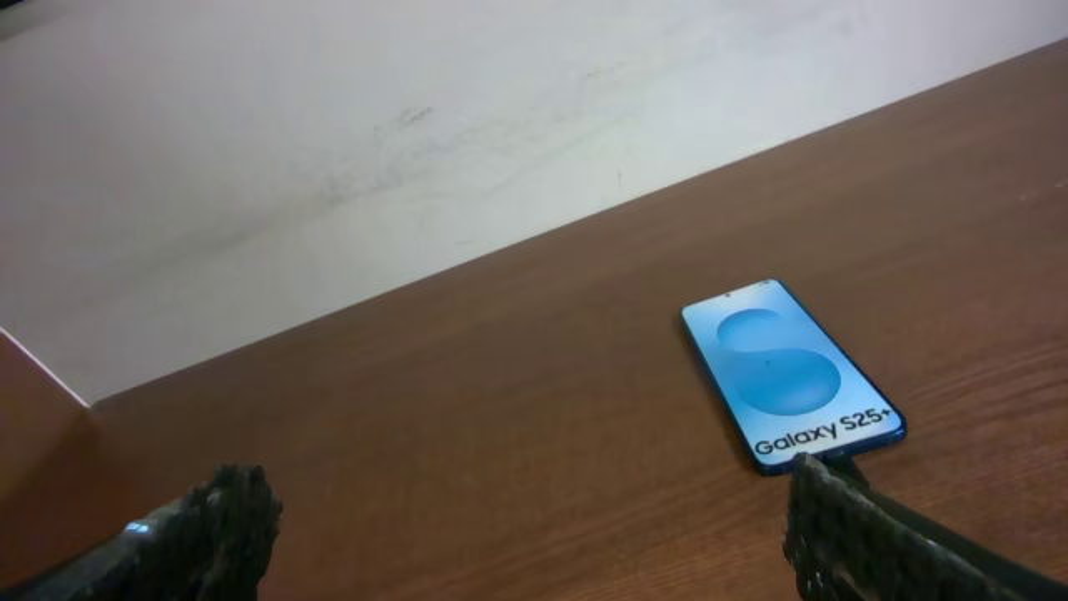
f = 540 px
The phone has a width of 2.9 inches.
